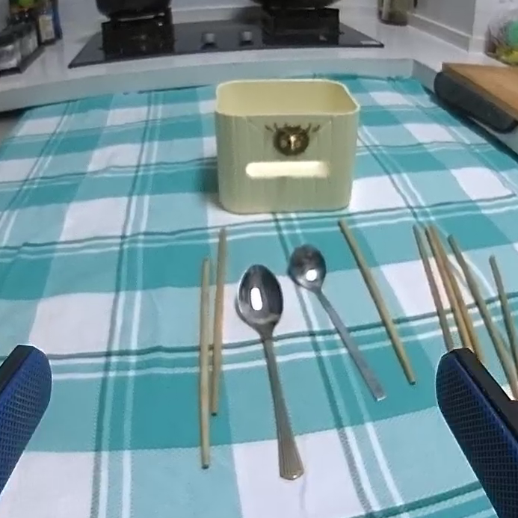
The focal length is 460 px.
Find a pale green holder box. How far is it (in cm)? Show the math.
Position in the image: (283, 134)
Edge pixels: (217, 147), (356, 143)
Span in pixels = sqrt((356 - 217)**2 + (147 - 143)**2) = 139 px
Actual span ~ 15.6 cm
Depth = focal length * actual span / span in pixels = 460 * 15.6 / 139 = 51.6 cm
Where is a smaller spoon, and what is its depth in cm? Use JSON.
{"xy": [309, 269], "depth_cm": 43.5}
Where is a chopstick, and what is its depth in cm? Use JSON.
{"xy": [375, 293], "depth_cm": 42.0}
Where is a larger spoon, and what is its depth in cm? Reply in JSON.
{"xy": [259, 297], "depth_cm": 39.9}
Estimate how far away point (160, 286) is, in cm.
44.2
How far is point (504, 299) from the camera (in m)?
0.398
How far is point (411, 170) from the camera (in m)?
0.623
